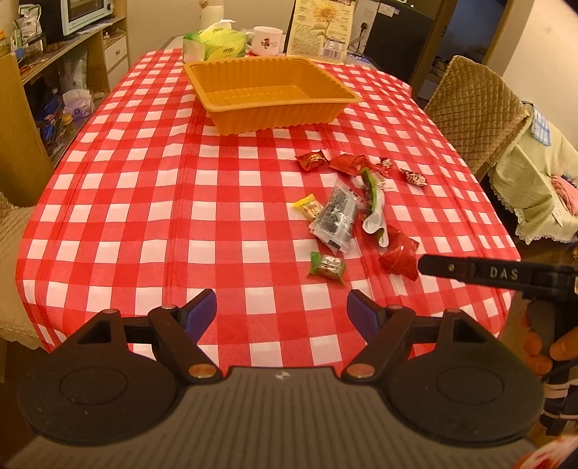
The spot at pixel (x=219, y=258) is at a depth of 10.7 inches.
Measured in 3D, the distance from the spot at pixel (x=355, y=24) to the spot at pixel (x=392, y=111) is 35.7 inches.
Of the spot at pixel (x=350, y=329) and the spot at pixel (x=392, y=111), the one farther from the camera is the spot at pixel (x=392, y=111).
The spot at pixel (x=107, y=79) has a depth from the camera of 37.5 inches.
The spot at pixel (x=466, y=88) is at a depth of 31.4 inches.
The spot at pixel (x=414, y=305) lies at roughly 10.8 inches from the camera.
